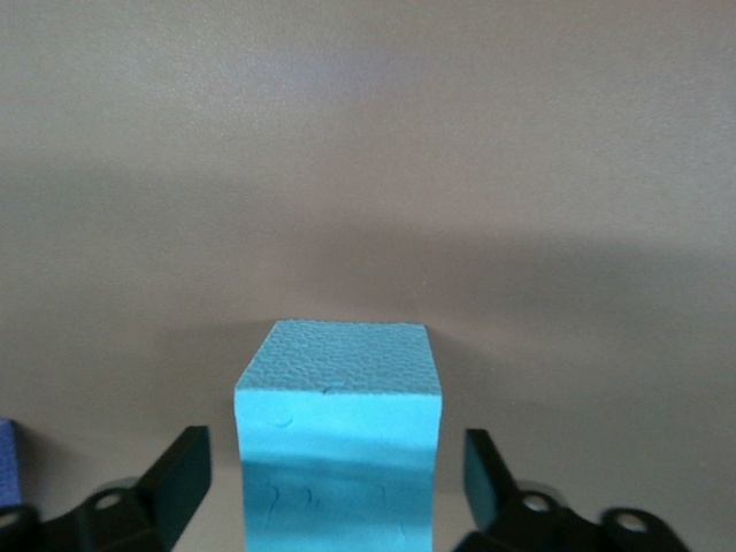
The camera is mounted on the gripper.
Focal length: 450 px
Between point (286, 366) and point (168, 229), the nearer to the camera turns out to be point (286, 366).
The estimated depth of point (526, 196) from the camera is 16 centimeters.
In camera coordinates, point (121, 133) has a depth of 16 centimeters.
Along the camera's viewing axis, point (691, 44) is 15 centimeters out.
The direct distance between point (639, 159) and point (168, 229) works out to 18 centimeters.
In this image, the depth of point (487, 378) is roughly 18 centimeters.
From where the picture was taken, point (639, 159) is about 16 centimeters away.
